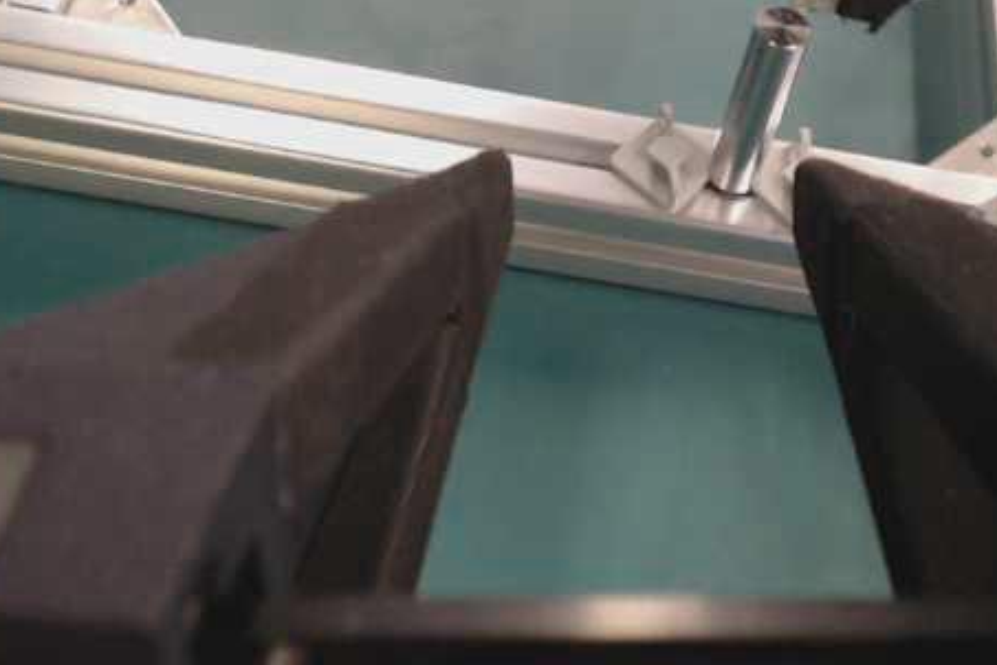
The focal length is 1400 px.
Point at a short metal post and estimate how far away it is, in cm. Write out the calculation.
Pixel: (780, 36)
Endpoints: (731, 91), (783, 109)
Apparent span = sqrt((783 - 731)**2 + (109 - 91)**2) = 55 px
Physical span ~ 1.2 cm
Depth = focal length * physical span / apparent span = 1400 * 1.2 / 55 = 30.5 cm
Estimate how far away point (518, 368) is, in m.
0.32
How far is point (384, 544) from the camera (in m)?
0.12
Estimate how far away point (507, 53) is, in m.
0.39
